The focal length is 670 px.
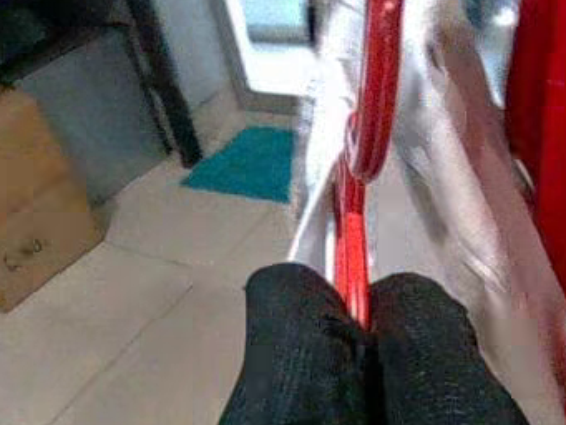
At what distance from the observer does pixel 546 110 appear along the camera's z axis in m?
0.497

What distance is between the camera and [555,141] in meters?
0.492

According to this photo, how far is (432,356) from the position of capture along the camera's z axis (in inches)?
2.85

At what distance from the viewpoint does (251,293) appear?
0.096 metres

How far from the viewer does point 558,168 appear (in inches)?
19.34

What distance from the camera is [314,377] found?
68mm

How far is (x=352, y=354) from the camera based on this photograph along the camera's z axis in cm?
7.6

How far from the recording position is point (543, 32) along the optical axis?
499 mm
